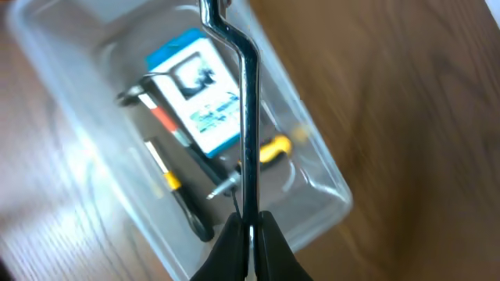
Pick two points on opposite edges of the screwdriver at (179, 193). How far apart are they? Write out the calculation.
True span ≈ 15.0 cm
Edge pixels: (145, 141), (210, 240)
Apparent span = √((210 - 145)² + (240 - 141)²) = 118 px
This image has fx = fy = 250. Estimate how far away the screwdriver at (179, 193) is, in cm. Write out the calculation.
Depth = focal length × true span / apparent span = 250 × 15.0 / 118 = 31.8 cm
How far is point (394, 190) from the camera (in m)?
0.354
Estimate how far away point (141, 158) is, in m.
0.323
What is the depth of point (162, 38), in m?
0.323
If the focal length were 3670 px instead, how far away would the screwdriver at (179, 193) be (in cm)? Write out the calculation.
Depth = focal length × true span / apparent span = 3670 × 15.0 / 118 = 466.5 cm
